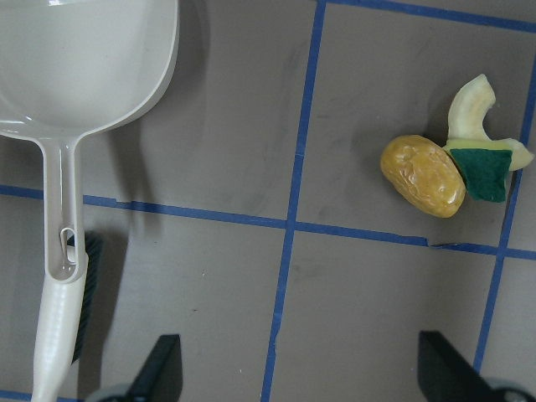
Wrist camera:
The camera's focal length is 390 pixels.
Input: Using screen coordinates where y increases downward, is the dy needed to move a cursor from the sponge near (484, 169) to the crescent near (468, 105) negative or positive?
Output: Negative
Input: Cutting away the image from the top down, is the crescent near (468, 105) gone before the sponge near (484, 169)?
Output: Yes
